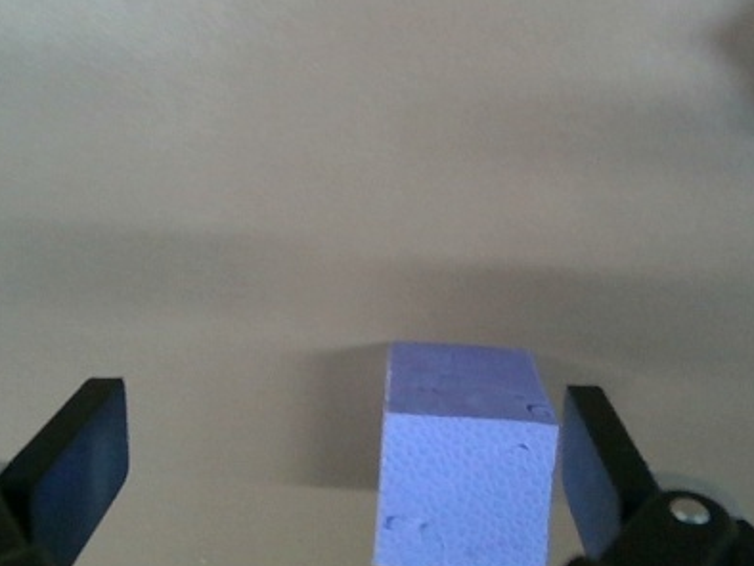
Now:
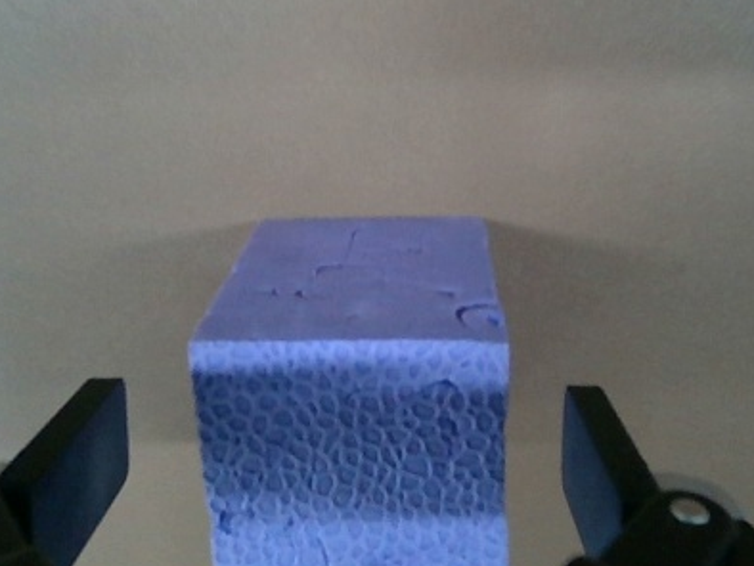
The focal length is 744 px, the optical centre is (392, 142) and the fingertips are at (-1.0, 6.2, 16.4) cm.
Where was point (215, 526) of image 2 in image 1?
[381, 524]
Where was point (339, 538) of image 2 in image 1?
[452, 535]
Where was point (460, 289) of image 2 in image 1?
[526, 394]
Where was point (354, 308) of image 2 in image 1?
[470, 400]
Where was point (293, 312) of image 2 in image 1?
[437, 400]
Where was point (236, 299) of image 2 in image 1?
[400, 391]
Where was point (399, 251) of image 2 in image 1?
[484, 368]
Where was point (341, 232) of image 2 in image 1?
[444, 353]
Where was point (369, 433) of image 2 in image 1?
[478, 472]
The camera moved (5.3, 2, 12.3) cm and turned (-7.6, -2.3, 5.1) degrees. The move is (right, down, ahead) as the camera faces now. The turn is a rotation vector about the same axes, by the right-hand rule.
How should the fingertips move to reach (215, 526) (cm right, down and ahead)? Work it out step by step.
Same point in image 1: (381, 524)
Lens distortion: small
With the camera's turn undone = (381, 524) rotated by (7.6, 2.3, -5.1) degrees = (439, 405)
Parallax in x = 439 - 215 = 224 px
Pixels from centre = 439 - 392 = 47 px
Depth = (focal length * move right - pixels from centre * move ahead) / parallax = (744 * 5.3 - 47 * 12.3) / 224 = (3943.2 - 578.1) / 224 = 3365.1 / 224 = 15.0 cm
Right of the camera = (x - centre x) * depth / focal length = (215 - 392) * 15.0 / 744 = -3.6 cm
Down from the camera = (y - centre y) * depth / focal length = (526 - 142) * 15.0 / 744 = 7.7 cm
From the fingertips = (right, down, depth) - fingertips = (-3.6, 7.7, 15.0) - (-1.0, 6.2, 16.4) = (-2.6, 1.5, -1.4) cm
Would the fingertips close on that exact spot? maybe
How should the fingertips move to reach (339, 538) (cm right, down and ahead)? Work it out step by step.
Same point in image 1: (452, 535)
Lens distortion: small
With the camera's turn undone = (452, 535) rotated by (7.6, 2.3, -5.1) degrees = (507, 410)
Parallax in x = 507 - 339 = 168 px
Pixels from centre = 507 - 392 = 115 px
Depth = (focal length * move right - pixels from centre * move ahead) / parallax = (744 * 5.3 - 115 * 12.3) / 168 = (3943.2 - 1414.5) / 168 = 2528.7 / 168 = 15.1 cm
Right of the camera = (x - centre x) * depth / focal length = (339 - 392) * 15.1 / 744 = -1.1 cm
Down from the camera = (y - centre y) * depth / focal length = (538 - 142) * 15.1 / 744 = 8.0 cm
From the fingertips = (right, down, depth) - fingertips = (-1.1, 8.0, 15.1) - (-1.0, 6.2, 16.4) = (-0.1, 1.8, -1.3) cm
Would the fingertips close on that exact spot? maybe
